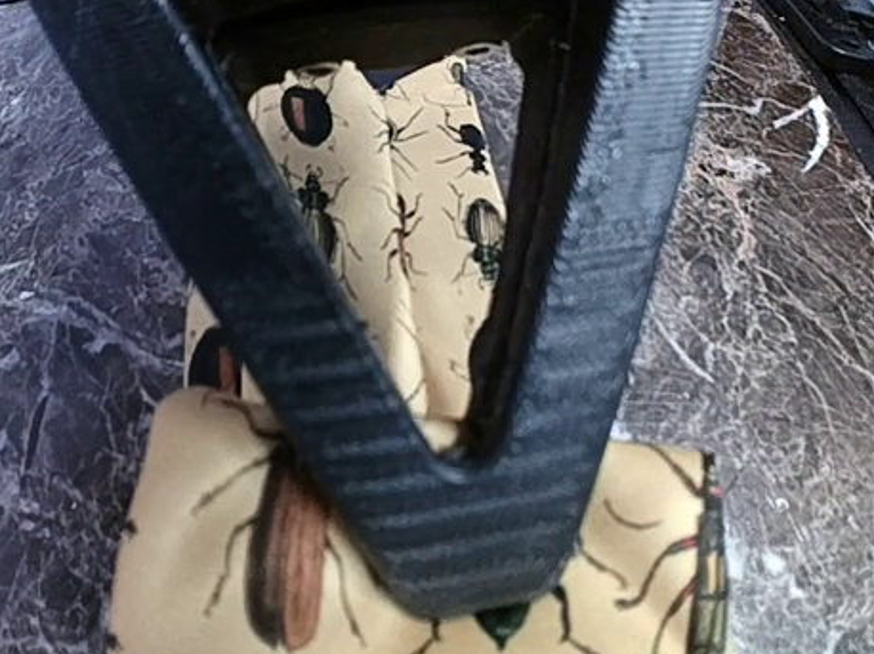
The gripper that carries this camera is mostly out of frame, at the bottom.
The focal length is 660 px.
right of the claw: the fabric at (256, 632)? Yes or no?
no
